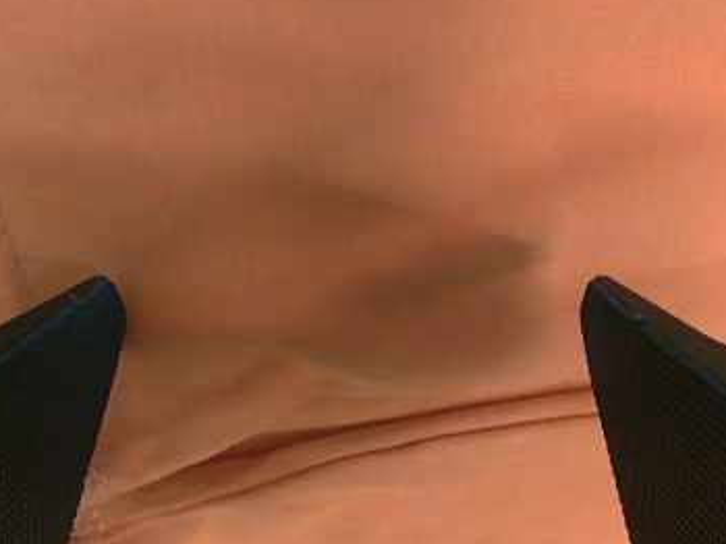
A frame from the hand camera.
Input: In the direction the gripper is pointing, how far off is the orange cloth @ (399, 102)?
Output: about 1.2 in
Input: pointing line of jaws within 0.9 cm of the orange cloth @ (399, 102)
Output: no
